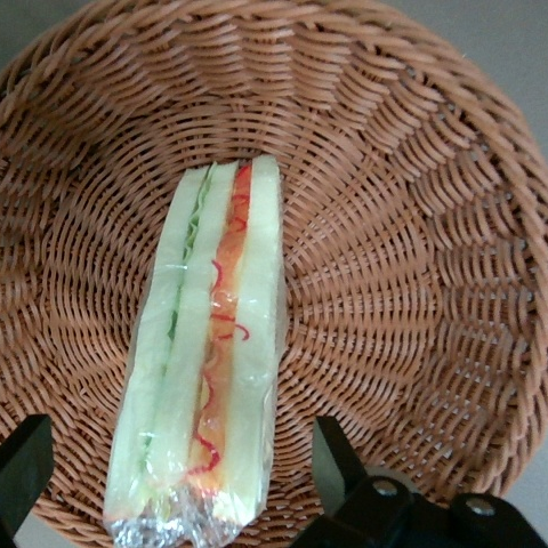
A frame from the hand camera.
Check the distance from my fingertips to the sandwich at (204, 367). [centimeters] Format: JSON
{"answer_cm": 2.6}
